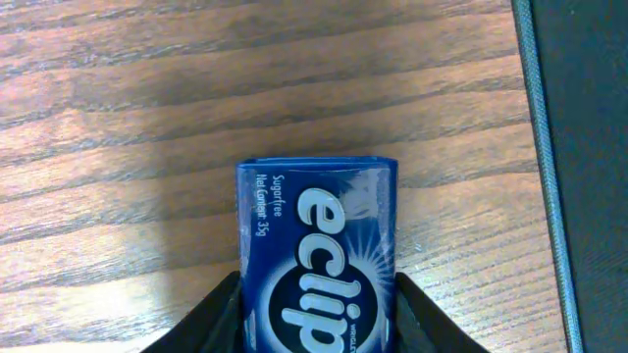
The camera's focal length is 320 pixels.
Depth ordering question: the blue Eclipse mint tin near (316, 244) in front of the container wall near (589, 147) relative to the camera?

yes

